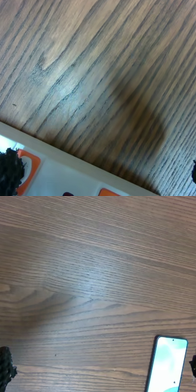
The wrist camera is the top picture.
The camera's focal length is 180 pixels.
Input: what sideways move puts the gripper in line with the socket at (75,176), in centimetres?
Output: left 2.1 centimeters
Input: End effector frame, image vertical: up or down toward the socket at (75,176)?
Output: down
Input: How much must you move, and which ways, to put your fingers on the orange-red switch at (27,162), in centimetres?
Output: left 4.8 centimeters, down 0.6 centimeters, forward 0.5 centimeters
